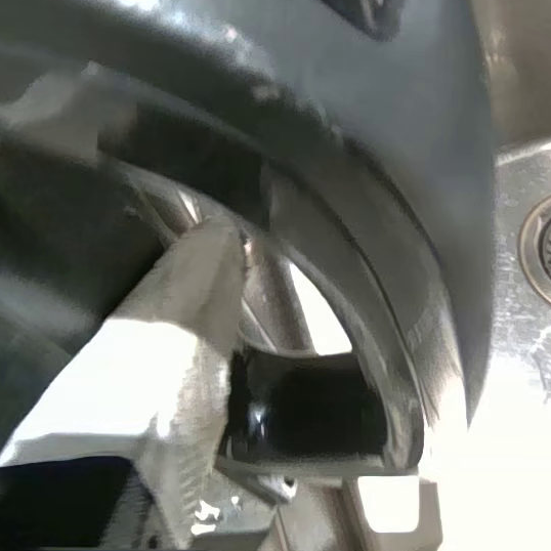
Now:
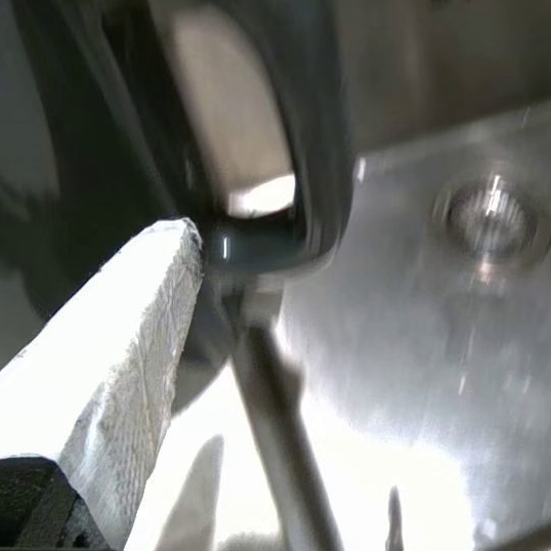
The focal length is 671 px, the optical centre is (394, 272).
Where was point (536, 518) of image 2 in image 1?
out of view
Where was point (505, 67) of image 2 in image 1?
out of view
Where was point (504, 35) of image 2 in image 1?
out of view
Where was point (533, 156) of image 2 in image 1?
out of view
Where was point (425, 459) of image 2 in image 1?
out of view
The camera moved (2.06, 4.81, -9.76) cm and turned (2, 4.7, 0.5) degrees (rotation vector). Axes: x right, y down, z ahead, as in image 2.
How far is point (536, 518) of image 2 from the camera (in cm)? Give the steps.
Same point in image 1: out of view, so can't triangulate
Estimated depth ≈ 50.6 cm
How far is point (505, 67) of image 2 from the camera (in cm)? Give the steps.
Same point in image 1: out of view, so can't triangulate
Estimated depth ≈ 62.2 cm
